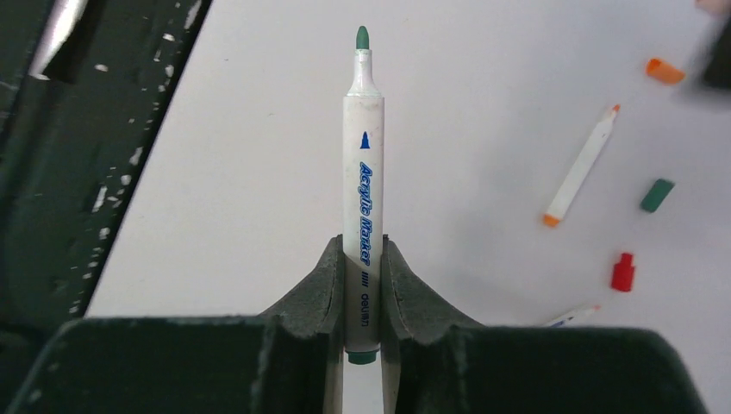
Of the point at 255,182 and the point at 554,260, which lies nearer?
the point at 255,182

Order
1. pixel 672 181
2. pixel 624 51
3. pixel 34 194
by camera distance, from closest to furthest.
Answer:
pixel 34 194, pixel 624 51, pixel 672 181

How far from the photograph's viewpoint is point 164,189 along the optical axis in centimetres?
21.8

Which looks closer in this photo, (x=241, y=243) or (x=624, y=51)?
(x=241, y=243)

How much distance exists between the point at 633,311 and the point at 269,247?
33.6cm

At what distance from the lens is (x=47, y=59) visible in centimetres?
19.0

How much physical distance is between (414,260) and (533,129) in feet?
0.441

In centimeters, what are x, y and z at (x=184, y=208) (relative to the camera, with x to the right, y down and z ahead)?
(-11.0, 0.1, 22.2)

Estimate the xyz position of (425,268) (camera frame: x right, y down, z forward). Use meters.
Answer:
(0.042, 0.045, 0.274)

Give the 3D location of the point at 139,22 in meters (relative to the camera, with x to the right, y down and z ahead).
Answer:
(-0.125, -0.100, 0.200)

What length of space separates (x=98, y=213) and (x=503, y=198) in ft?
0.878

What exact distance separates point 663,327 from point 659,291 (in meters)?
0.040

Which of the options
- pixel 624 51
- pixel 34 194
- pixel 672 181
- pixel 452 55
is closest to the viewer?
pixel 34 194

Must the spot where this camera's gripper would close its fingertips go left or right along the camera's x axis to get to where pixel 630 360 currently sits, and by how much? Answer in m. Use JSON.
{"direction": "right", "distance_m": 0.025}

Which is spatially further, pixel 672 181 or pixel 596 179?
pixel 672 181

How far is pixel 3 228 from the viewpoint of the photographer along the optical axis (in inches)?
7.70

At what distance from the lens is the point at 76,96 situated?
196mm

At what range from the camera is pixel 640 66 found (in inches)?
11.87

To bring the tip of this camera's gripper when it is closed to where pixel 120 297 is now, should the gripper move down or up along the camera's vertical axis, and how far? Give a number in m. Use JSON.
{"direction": "down", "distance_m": 0.037}

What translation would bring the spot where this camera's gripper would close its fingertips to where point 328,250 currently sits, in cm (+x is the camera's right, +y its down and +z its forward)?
(-1.2, -0.2, -1.8)

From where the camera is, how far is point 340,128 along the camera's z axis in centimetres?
24.1

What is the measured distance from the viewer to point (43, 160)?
196mm

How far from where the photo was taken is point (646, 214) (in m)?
0.329

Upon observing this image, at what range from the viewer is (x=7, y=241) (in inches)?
7.76

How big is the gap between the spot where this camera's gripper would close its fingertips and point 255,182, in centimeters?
11.2

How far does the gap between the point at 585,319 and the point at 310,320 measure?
0.334m

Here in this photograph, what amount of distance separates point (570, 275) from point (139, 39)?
0.352 m
